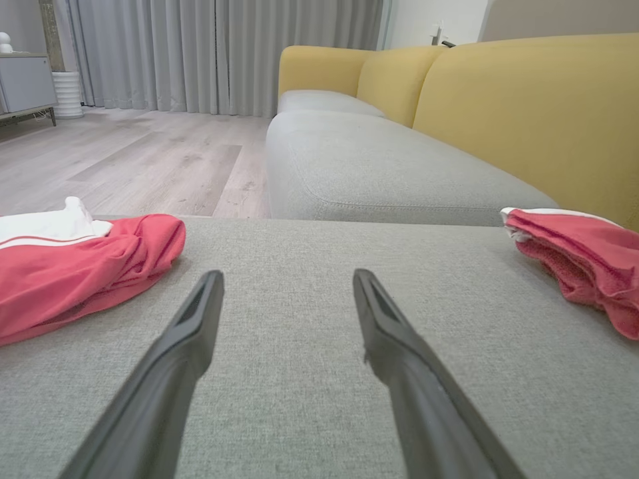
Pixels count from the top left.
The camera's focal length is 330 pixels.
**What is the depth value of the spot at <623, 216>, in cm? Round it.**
Close to 65 centimetres.

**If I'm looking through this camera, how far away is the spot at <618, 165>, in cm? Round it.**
65 centimetres or so.

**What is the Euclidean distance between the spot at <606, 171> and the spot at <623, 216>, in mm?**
Estimated: 94 millimetres.

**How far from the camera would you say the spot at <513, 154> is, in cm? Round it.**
Looks like 92 centimetres.

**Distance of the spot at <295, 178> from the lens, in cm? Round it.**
Approximately 71 centimetres.

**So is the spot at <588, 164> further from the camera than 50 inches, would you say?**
nope

